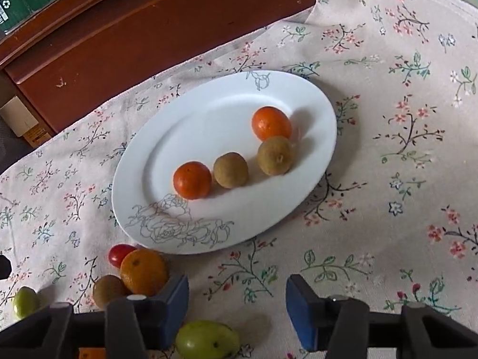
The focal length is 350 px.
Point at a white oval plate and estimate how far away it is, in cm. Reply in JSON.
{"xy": [206, 122], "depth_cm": 33.7}
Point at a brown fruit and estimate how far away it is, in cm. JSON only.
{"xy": [275, 156], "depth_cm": 24.9}
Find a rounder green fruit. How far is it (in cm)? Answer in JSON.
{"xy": [206, 344], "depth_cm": 18.2}
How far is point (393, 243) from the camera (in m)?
0.20
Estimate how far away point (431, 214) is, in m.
0.20
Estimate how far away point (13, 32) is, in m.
0.33
